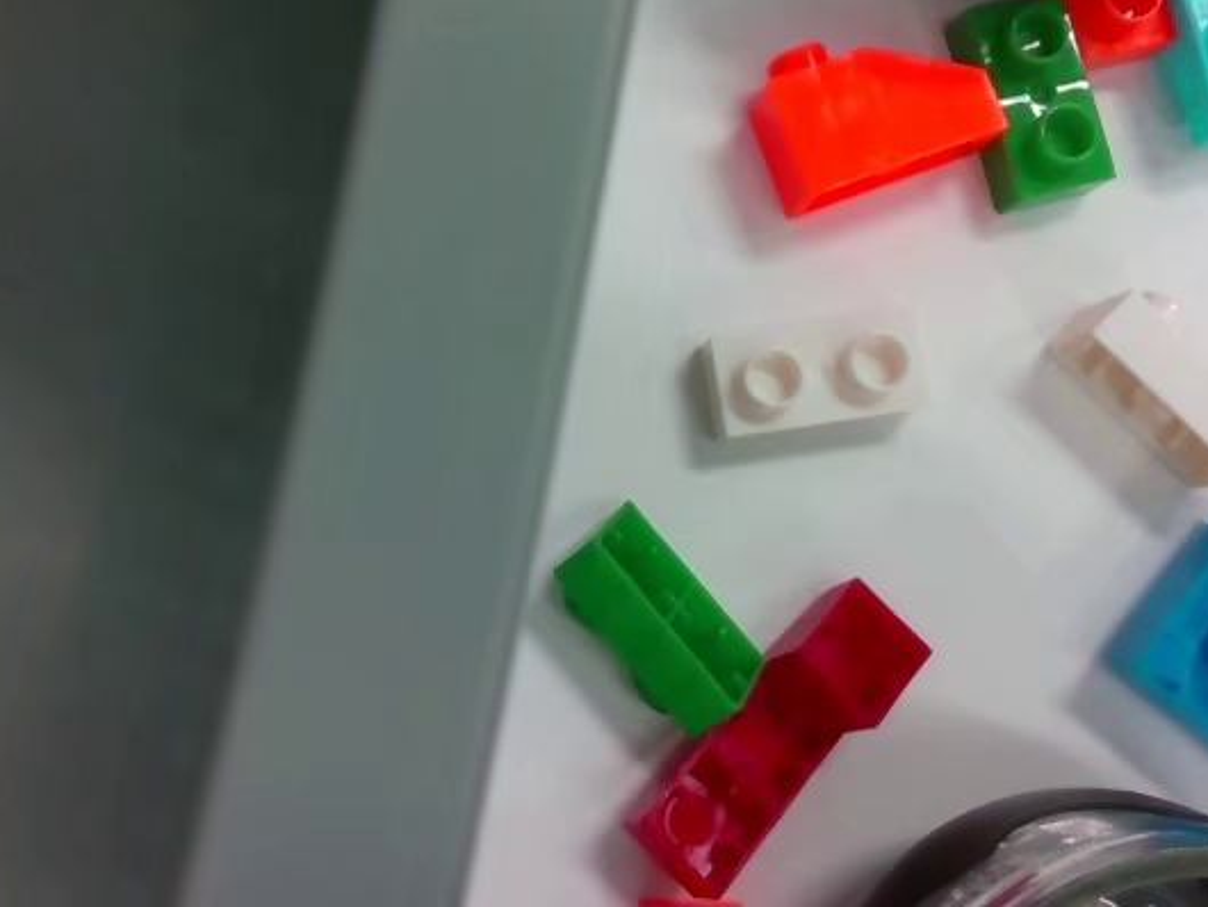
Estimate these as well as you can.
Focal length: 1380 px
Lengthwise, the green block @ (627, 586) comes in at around 0.032 metres.
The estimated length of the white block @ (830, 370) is 0.032 metres.
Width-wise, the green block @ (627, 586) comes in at 0.016 metres.
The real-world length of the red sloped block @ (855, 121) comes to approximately 0.033 metres.
